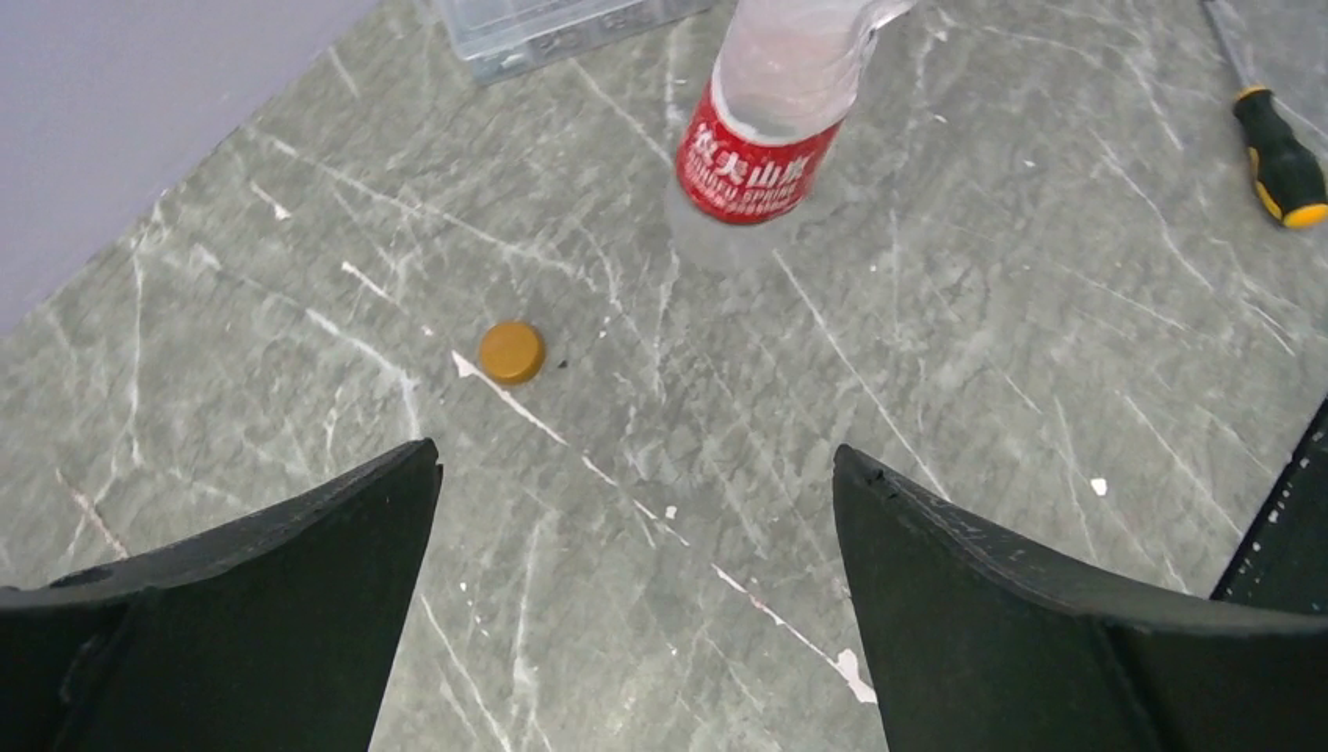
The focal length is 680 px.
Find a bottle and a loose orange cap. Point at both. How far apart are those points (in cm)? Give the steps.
Bottle: at (765, 126), depth ~ 23.2 cm
Loose orange cap: at (512, 351), depth ~ 42.7 cm
Difference in the image plane ~ 14.7 cm
Depth difference = 42.7 - 23.2 = 19.5 cm
Straight-line distance = sqrt(difference in the image plane**2 + depth difference**2) = sqrt(14.7**2 + 19.5**2) = 24.4 cm
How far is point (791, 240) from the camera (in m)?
0.449
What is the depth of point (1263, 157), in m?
0.422
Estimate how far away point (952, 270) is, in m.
0.432
